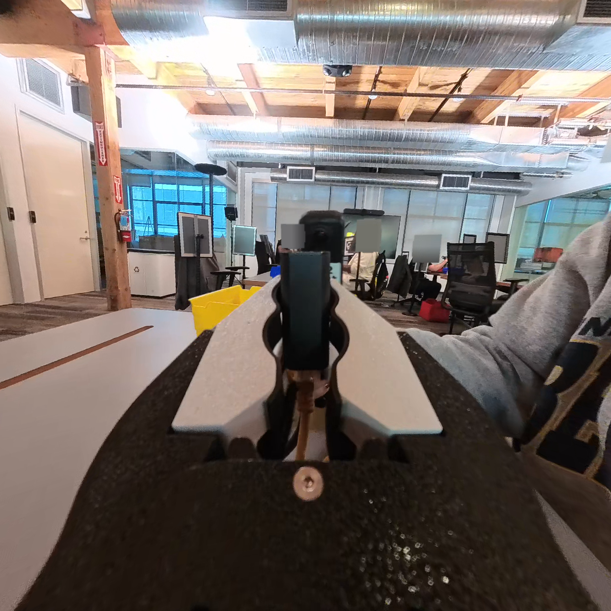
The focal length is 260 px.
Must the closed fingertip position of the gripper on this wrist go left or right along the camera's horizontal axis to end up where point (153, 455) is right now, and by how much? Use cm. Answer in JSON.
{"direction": "left", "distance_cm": 3.4}

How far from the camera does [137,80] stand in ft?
12.394

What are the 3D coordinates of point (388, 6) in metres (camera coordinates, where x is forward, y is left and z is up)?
(1.953, -0.629, 2.280)

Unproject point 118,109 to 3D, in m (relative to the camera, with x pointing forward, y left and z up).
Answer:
(4.004, 2.916, 3.065)

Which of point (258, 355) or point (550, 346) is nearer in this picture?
point (258, 355)

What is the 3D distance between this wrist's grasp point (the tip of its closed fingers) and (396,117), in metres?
5.688

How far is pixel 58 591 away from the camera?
0.040 m

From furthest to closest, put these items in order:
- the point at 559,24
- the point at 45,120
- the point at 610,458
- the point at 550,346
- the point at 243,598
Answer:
the point at 45,120
the point at 559,24
the point at 550,346
the point at 610,458
the point at 243,598

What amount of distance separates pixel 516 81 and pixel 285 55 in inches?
124.05

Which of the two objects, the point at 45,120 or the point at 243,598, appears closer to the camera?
the point at 243,598

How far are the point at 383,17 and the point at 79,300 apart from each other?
4.769 metres

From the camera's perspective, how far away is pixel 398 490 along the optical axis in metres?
0.048

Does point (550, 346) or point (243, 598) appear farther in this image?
point (550, 346)

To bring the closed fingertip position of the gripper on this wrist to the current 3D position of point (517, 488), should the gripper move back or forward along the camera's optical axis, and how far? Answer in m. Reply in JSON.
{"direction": "back", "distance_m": 0.099}

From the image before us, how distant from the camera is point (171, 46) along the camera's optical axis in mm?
2284

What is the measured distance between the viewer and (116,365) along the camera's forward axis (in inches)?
15.65

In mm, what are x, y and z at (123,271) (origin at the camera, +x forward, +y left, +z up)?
(3261, 2314, 435)

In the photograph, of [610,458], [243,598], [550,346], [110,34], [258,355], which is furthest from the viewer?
[110,34]

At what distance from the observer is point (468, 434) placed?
0.061m

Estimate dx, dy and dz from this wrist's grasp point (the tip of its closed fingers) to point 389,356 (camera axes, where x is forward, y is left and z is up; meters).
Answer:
(-0.069, -0.027, -0.033)

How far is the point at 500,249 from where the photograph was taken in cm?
264.3

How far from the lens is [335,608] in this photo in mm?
36

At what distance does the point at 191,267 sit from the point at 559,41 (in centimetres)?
341.3

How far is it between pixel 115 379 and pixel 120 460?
38.1 cm

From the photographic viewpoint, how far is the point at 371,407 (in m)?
0.067

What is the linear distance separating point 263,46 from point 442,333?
11.542 feet

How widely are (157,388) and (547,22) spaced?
3.417 m
